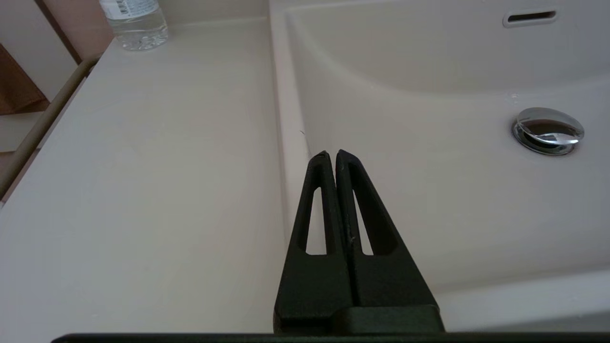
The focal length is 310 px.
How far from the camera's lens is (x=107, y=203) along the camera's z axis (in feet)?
0.87

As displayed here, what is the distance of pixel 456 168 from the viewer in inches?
13.36

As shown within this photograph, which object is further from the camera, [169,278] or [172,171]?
[172,171]

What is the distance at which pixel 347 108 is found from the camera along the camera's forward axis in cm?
37.4

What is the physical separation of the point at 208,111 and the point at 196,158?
68 mm

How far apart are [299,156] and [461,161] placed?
0.24 m

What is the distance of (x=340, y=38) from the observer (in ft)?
1.20

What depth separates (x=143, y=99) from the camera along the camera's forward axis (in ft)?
1.16

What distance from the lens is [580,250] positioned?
274 millimetres

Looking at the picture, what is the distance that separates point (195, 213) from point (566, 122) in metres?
0.42

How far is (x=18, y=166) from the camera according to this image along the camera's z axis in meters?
0.34

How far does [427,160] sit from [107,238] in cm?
31.8

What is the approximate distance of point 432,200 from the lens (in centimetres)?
31.2

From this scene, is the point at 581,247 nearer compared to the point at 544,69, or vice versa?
the point at 581,247

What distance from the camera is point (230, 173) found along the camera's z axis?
0.28m

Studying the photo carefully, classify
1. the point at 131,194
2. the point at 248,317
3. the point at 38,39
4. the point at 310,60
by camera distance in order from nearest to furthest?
the point at 248,317 → the point at 131,194 → the point at 310,60 → the point at 38,39

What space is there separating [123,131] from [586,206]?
1.560ft

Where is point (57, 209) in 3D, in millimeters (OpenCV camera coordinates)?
(-213, 29, 264)

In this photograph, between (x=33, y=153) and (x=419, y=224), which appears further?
(x=33, y=153)

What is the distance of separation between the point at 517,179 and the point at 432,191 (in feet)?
0.32

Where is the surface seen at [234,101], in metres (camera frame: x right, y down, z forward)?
(-0.078, -0.082, 0.340)

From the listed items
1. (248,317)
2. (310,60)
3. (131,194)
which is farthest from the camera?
(310,60)

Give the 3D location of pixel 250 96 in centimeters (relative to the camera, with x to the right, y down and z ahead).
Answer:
(-6.1, -8.8, 34.3)
